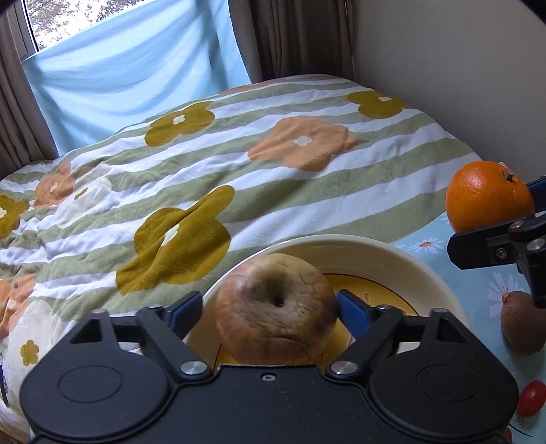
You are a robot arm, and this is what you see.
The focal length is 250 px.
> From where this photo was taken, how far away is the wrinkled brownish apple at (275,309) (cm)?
Approx. 12.1 cm
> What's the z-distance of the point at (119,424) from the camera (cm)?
Approx. 3.6 cm
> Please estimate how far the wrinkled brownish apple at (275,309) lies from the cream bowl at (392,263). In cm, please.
Approx. 10.0 cm
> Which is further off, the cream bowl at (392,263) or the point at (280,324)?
The cream bowl at (392,263)
